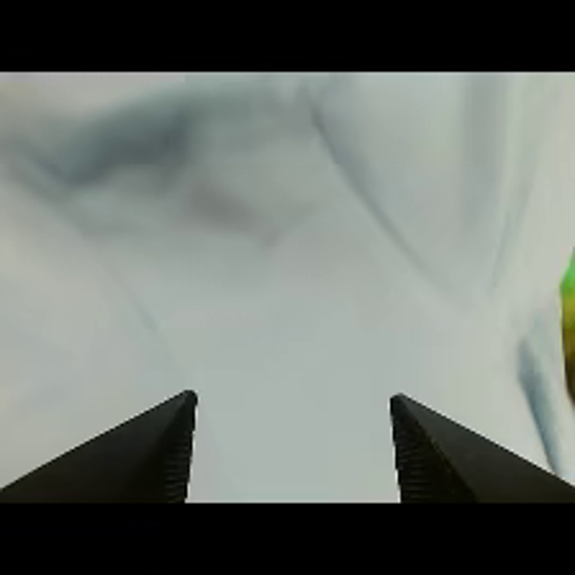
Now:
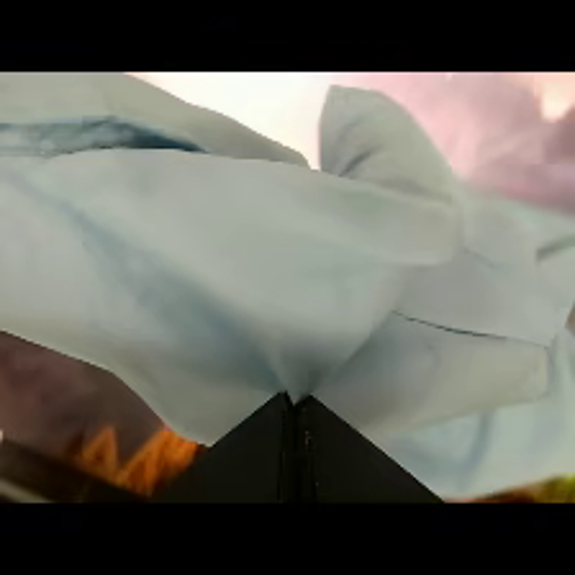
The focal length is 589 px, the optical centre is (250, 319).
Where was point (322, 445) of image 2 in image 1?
on the gripper
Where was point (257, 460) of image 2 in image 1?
on the gripper
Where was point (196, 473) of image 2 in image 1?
on the gripper
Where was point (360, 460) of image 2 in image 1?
on the gripper
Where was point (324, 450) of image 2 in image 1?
on the gripper
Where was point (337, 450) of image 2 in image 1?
on the gripper
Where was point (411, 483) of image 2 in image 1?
on the gripper
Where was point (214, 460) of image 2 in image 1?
on the gripper
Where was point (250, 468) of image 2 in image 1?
on the gripper
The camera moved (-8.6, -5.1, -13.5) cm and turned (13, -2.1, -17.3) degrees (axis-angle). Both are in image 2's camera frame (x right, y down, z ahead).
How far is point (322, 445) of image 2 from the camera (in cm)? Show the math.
In image 1: it moves with the camera, so can't triangulate
Depth: about 12.7 cm
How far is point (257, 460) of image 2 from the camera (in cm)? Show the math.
In image 1: it moves with the camera, so can't triangulate
Depth: about 11.8 cm
